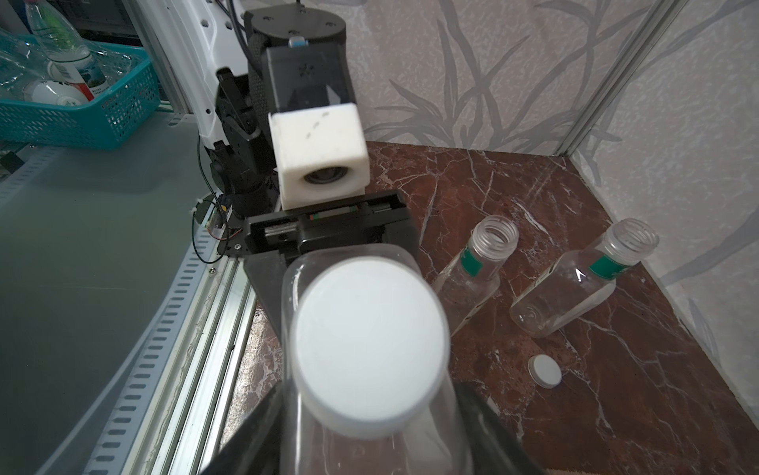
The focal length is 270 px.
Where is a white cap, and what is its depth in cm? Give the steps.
Pixel: (370, 340)
Endpoints: (303, 402), (431, 289)
Size in the image = √((431 - 303)² + (402 - 289)²) = 171 px
Real size ≈ 3.9 cm
Distance from the camera = focal length · real size / size in the image = 270 · 3.9 / 171 = 6.2 cm
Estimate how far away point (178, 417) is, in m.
0.316
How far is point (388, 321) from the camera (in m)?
0.066
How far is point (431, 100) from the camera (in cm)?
67.1
